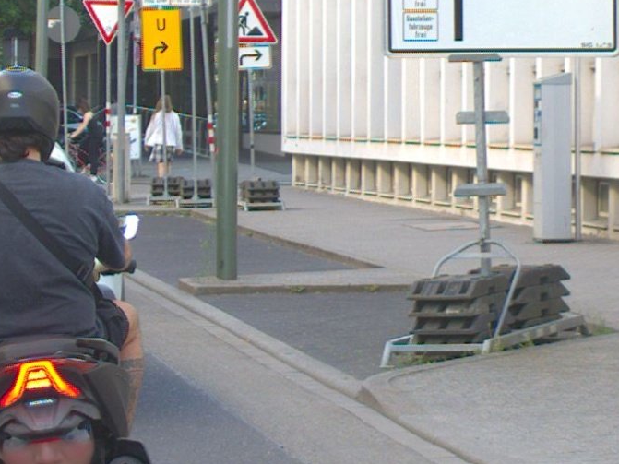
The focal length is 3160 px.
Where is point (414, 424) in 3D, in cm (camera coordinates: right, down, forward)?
(55, 101, 1665)

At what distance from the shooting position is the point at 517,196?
125ft

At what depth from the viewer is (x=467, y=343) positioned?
19.7m

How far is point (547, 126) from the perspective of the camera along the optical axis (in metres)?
35.4

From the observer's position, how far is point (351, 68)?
49.5m

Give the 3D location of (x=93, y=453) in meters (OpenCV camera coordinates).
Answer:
(-0.61, 0.63, 8.98)

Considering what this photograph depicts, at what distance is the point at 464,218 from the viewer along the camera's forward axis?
3706 cm

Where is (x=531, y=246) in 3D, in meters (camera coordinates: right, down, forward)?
(2.16, 0.14, 30.80)

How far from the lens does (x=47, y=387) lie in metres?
9.09

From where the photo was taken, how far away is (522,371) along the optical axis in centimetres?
1829

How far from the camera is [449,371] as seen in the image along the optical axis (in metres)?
18.4

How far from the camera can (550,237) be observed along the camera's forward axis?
32.3 metres
